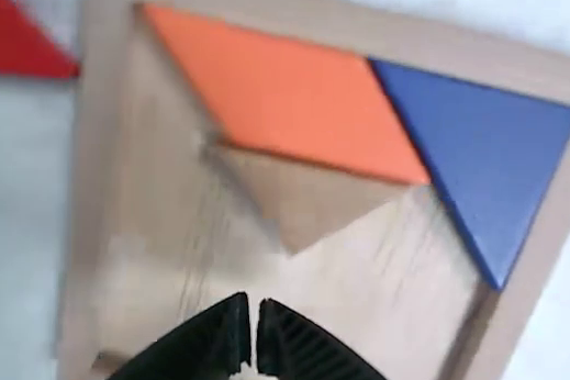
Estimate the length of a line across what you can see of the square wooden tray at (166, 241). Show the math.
Physical span ≈ 13.1 cm
Opposite edges: (74, 172), (565, 237)
Apparent span = sqrt((565 - 74)^2 + (237 - 172)^2) = 495 px
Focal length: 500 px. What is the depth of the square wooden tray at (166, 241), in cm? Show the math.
Depth = focal length * physical span / apparent span = 500 * 13.1 / 495 = 13.2 cm
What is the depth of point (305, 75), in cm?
11.8
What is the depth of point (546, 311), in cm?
14.7
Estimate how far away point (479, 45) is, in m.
0.11
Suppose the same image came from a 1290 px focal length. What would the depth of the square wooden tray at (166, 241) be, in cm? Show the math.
Depth = focal length * physical span / apparent span = 1290 * 13.1 / 495 = 34.1 cm
